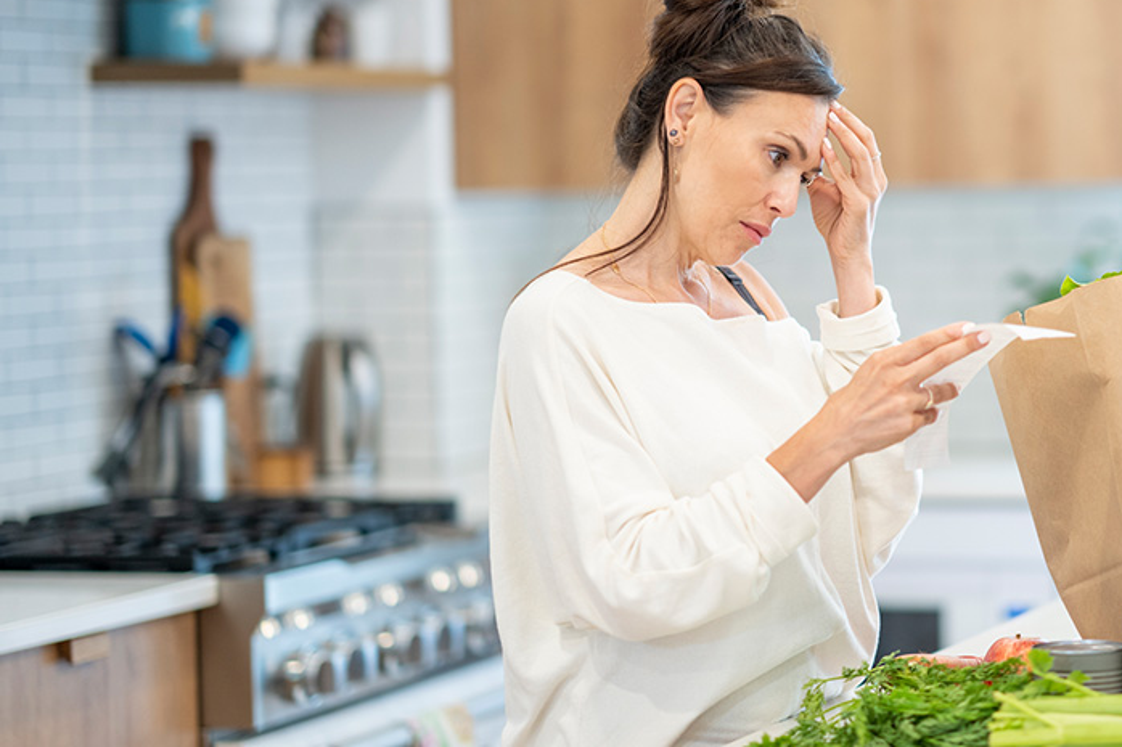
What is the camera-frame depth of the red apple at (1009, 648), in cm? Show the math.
Edges: (985, 653), (1042, 642)
Actual size across the line of sight ≈ 5.0 cm
Apparent size = √((1042 − 985)² + (653 − 642)²) = 58 px
Focal length ≈ 3260 px
Distance = focal length × actual size ÷ apparent size = 3260 × 5.0 ÷ 58 = 281.0 cm
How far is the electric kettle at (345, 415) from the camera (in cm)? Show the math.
Edges: (339, 334), (339, 478)
Actual size across the line of sight ≈ 22.2 cm
Apparent size = 478 − 334 = 144 px
Distance = focal length × actual size ÷ apparent size = 3260 × 22.2 ÷ 144 = 502.6 cm
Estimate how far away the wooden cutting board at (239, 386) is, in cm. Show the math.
Edges: (222, 234), (238, 488)
Actual size across the line of sight ≈ 37.6 cm
Apparent size = √((238 − 222)² + (488 − 234)²) = 255 px
Distance = focal length × actual size ÷ apparent size = 3260 × 37.6 ÷ 255 = 480.7 cm
